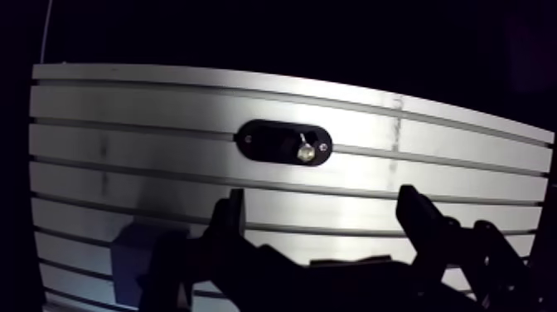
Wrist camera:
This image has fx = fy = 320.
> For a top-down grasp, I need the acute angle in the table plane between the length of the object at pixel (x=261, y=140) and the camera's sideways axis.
about 5 degrees
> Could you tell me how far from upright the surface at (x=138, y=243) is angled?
about 3 degrees
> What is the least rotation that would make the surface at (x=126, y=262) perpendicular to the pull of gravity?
about 2 degrees
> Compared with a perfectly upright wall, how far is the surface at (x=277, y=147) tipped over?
about 81 degrees
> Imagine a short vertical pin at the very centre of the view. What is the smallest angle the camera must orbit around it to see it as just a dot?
about 8 degrees
